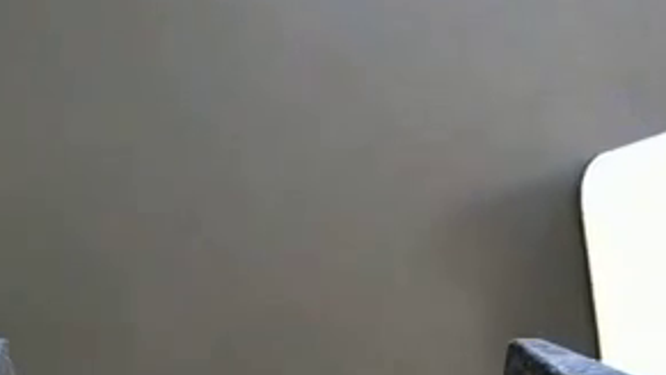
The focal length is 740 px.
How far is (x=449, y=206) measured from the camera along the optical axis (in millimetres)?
344

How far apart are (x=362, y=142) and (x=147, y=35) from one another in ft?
0.331

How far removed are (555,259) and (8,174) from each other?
0.254m

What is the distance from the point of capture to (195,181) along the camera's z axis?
11.01 inches

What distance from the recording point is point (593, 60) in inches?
16.07

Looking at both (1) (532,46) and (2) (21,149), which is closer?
(2) (21,149)

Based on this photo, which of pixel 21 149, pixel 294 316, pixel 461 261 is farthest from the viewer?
pixel 461 261

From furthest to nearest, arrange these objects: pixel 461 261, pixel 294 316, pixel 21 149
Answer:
pixel 461 261 → pixel 294 316 → pixel 21 149

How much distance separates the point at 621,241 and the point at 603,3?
13.4 centimetres

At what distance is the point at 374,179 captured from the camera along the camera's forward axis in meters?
0.324

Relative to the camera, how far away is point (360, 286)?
0.311 meters

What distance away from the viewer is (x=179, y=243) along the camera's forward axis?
27.2cm

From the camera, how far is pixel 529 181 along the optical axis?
37.1cm

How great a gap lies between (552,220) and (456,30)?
0.101 metres

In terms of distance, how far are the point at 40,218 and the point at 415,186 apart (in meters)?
0.163

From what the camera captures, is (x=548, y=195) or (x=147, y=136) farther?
(x=548, y=195)

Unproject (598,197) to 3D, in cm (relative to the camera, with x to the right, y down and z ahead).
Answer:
(12.0, 0.6, 36.8)

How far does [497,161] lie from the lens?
1.190ft

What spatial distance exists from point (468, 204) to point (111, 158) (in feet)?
0.541

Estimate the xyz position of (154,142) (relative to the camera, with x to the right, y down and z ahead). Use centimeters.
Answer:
(-6.7, -1.7, 27.3)

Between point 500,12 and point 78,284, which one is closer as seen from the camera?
point 78,284

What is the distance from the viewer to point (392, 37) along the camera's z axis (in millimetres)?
341

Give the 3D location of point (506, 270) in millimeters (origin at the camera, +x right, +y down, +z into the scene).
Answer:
(78, 39, 355)
